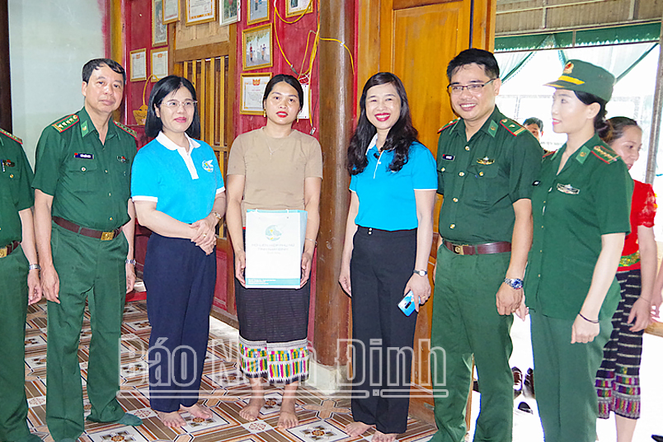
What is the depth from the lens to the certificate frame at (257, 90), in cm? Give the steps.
Edges: (256, 72), (256, 115)
Physical size parallel to the image plane ≈ 28.0 cm
Apparent size = 115 − 72 = 43 px
Focal length ≈ 590 px
Distance from the camera = focal length × physical size / apparent size = 590 × 28.0 / 43 = 384.2 cm
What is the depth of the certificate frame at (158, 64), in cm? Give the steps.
Edges: (157, 48), (157, 81)
Physical size parallel to the image plane ≈ 28.2 cm
Apparent size = 81 − 48 = 33 px
Distance from the camera = focal length × physical size / apparent size = 590 × 28.2 / 33 = 504.2 cm
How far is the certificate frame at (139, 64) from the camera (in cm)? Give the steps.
Edges: (138, 49), (137, 81)
Physical size parallel to the image plane ≈ 30.0 cm
Apparent size = √((138 − 137)² + (81 − 49)²) = 32 px
Distance from the camera = focal length × physical size / apparent size = 590 × 30.0 / 32 = 553.1 cm
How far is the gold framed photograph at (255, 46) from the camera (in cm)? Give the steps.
Edges: (257, 26), (257, 69)
Physical size parallel to the image plane ≈ 27.2 cm
Apparent size = 69 − 26 = 43 px
Distance from the camera = focal length × physical size / apparent size = 590 × 27.2 / 43 = 373.2 cm
